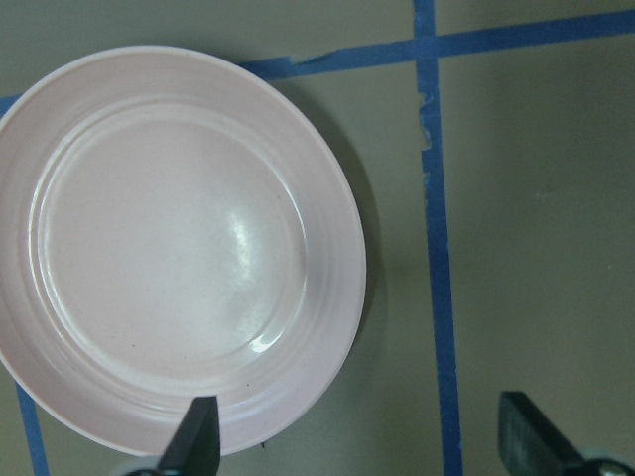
1. What depth does the camera see the spot at pixel (110,125) at (cm)?
approximately 23.0 cm
2. Let me know whether the spot at pixel (206,138) is farther from the camera than 15 cm. Answer yes or no.
yes
3. Give an estimate of the distance between the spot at pixel (191,102) and the spot at pixel (110,125). Use cm.
approximately 4.5 cm
4. What is the depth value of the spot at pixel (191,102) (cm)?
approximately 22.2 cm
5. dist the spot at pixel (211,21) to the spot at pixel (174,385) (cm)?
approximately 19.0 cm
6. Find the depth of the spot at pixel (56,81). Use cm.
approximately 21.3 cm
7. Work out how far the spot at pixel (211,21) is from the camera's viewpoint. Use cm.
approximately 22.3 cm
8. Depth to the spot at pixel (121,256), please. Use cm.
approximately 24.4 cm
